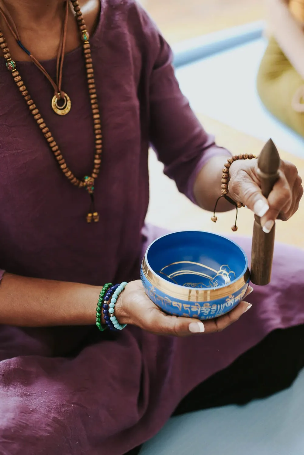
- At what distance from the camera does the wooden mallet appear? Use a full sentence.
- Along the camera's viewing axis, the wooden mallet is 98.5 centimeters out.
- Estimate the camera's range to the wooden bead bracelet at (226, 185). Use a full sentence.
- Relative to the camera, the wooden bead bracelet at (226, 185) sits at a depth of 113.8 centimeters.
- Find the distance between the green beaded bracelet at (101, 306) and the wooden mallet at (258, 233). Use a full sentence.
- The real-world distance between the green beaded bracelet at (101, 306) and the wooden mallet at (258, 233) is approximately 25.2 centimeters.
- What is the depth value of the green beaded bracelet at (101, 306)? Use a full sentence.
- The distance between the camera and the green beaded bracelet at (101, 306) comes out to 109.2 centimeters.
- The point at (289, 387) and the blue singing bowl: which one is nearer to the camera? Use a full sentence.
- From the camera's viewpoint, the closer of the point at (289, 387) and the blue singing bowl is the blue singing bowl.
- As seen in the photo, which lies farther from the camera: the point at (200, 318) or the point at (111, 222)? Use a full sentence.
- Looking at the point at (200, 318) and the point at (111, 222), the one further back is the point at (111, 222).
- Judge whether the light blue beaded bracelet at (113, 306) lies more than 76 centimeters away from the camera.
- yes
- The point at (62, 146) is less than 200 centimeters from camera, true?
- yes
